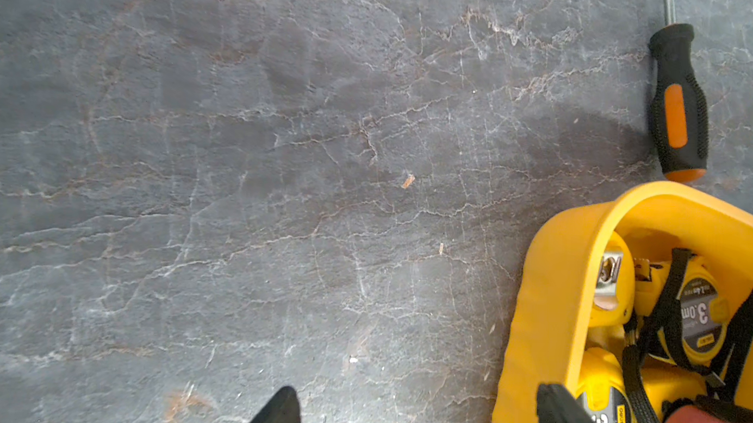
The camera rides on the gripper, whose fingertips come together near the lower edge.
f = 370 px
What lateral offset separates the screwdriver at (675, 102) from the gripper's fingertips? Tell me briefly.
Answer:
About 16.5 cm to the right.
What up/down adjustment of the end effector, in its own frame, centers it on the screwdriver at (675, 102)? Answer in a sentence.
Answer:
You need 3.7 cm up.
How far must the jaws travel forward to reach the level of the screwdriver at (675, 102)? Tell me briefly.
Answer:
Estimated 17.2 cm.
